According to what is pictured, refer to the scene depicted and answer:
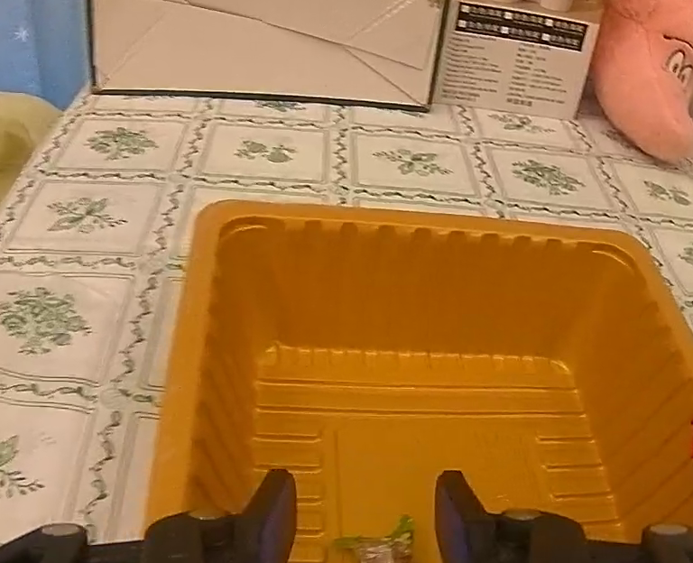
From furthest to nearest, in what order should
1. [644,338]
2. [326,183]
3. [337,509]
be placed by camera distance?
1. [326,183]
2. [644,338]
3. [337,509]

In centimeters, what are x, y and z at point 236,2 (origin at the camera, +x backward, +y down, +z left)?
(-46.8, -20.8, 8.2)

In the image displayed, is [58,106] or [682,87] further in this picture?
[58,106]

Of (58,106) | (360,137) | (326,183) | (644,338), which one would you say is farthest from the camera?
(58,106)

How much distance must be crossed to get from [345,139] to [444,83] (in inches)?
4.67

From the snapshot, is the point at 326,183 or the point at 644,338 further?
the point at 326,183

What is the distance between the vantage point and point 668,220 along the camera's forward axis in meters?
0.45

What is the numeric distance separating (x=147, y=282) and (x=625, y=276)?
9.56 inches

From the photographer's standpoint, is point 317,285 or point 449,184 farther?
point 449,184

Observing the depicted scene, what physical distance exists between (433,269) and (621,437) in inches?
4.58

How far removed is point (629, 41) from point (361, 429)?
431mm

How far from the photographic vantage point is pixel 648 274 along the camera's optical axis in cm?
29.8

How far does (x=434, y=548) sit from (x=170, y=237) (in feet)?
0.74

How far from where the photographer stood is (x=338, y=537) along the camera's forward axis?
252 mm

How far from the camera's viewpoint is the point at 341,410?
0.30 metres

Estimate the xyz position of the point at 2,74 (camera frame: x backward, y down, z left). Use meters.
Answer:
(-1.003, -0.358, 0.584)

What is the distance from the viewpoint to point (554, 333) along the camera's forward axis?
330 millimetres

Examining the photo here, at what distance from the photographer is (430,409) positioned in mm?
305

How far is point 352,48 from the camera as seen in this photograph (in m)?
0.50

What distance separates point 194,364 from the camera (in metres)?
0.23

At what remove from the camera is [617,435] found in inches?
11.22

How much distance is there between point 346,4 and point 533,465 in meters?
0.35

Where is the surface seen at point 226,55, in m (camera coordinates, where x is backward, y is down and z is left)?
(-0.493, -0.174, 0.092)
